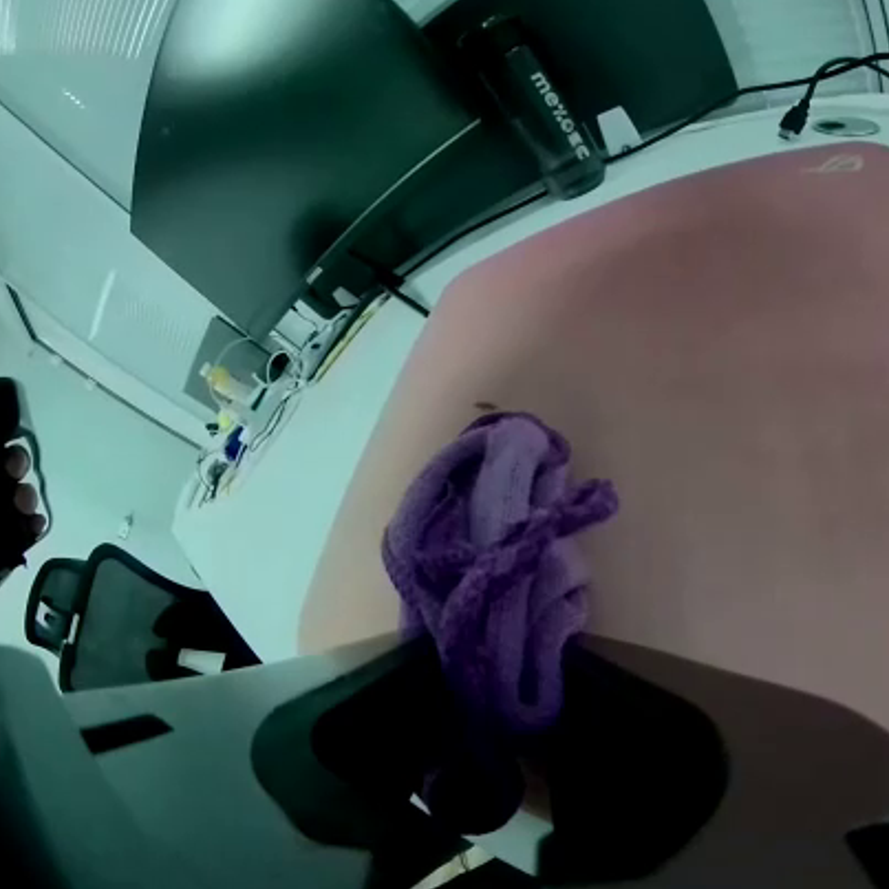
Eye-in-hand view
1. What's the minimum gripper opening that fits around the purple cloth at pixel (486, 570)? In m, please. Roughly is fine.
Roughly 0.06 m.
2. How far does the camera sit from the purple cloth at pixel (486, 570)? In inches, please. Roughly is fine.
Roughly 3 in.
